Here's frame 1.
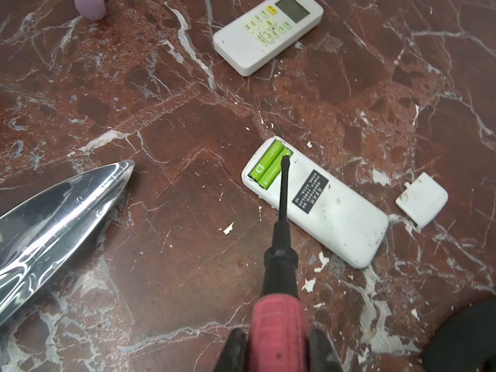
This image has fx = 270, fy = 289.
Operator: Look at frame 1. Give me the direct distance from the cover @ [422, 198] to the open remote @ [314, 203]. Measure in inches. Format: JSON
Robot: {"result_in": 4.5}
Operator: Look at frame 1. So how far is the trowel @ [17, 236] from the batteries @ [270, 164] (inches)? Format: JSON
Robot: {"result_in": 8.0}
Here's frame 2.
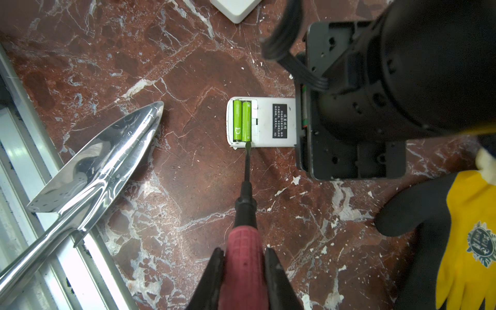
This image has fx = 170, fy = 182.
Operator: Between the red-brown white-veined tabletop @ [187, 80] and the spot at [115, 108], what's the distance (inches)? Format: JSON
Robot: {"result_in": 3.7}
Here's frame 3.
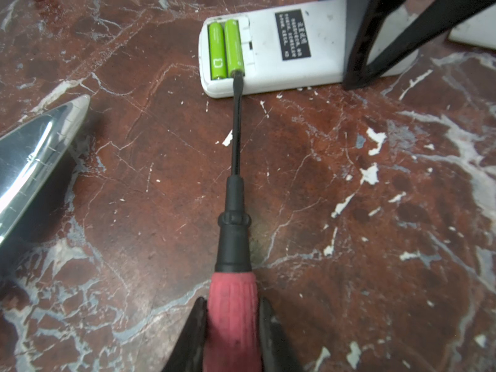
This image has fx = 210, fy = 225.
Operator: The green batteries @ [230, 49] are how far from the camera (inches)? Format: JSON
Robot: {"result_in": 5.3}
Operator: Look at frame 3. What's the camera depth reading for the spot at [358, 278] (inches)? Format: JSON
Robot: {"result_in": 4.1}
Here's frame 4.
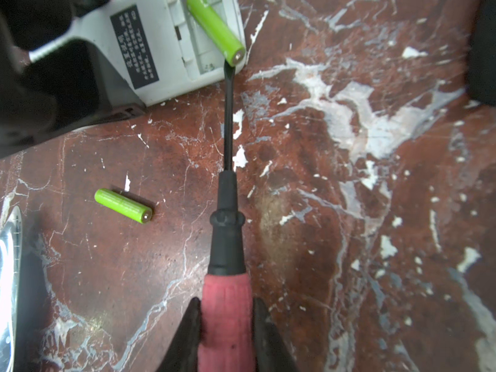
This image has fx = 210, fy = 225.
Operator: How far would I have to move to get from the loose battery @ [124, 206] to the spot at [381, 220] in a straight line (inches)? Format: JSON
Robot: {"result_in": 5.7}
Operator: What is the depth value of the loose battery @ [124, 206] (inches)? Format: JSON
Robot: {"result_in": 5.0}
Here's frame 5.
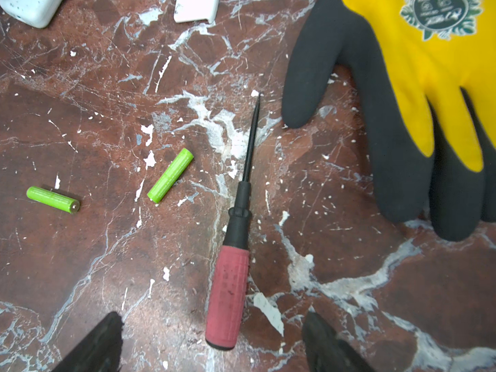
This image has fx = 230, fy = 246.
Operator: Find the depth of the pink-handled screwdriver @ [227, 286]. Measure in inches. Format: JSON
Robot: {"result_in": 5.4}
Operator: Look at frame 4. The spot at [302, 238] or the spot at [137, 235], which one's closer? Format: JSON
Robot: {"result": "spot at [302, 238]"}
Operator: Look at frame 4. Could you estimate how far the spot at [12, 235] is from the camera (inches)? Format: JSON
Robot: {"result_in": 5.4}
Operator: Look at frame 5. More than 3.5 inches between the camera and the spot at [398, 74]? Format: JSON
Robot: {"result": true}
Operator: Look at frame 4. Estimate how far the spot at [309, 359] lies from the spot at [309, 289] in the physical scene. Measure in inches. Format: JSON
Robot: {"result_in": 1.2}
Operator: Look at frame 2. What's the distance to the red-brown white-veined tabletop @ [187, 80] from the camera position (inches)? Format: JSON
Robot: {"result_in": 8.8}
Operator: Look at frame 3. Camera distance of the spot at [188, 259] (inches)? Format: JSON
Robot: {"result_in": 4.2}
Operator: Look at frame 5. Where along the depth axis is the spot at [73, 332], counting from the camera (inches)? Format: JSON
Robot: {"result_in": 5.9}
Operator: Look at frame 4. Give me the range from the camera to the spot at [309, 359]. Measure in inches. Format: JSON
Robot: {"result_in": 4.2}
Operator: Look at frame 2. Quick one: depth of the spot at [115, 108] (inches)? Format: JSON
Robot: {"result_in": 8.4}
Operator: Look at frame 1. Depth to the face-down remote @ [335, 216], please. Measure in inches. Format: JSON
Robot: {"result_in": 9.0}
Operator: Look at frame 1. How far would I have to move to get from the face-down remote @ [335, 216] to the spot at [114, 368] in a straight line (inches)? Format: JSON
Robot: {"result_in": 7.9}
